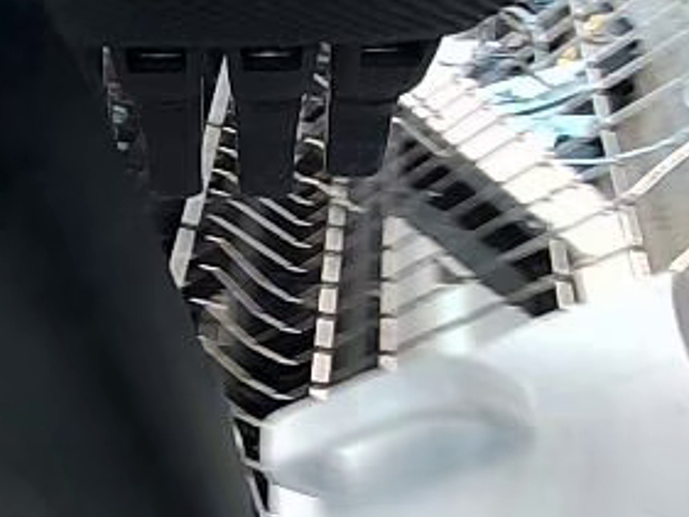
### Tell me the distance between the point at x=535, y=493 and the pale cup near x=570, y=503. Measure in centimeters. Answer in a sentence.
The actual distance between the point at x=535, y=493 and the pale cup near x=570, y=503 is close to 0.8 cm.

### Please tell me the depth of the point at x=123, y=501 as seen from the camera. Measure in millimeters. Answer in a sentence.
The point at x=123, y=501 sits 64 mm from the camera.

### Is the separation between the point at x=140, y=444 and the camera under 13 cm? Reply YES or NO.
YES

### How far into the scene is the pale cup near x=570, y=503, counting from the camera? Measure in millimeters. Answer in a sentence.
The pale cup near x=570, y=503 lies at roughly 190 mm from the camera.

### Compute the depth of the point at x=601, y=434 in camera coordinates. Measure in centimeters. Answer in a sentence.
The depth of the point at x=601, y=434 is 18.9 cm.

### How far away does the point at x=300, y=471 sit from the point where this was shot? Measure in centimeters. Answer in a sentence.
The camera sees the point at x=300, y=471 at a depth of 20.4 cm.

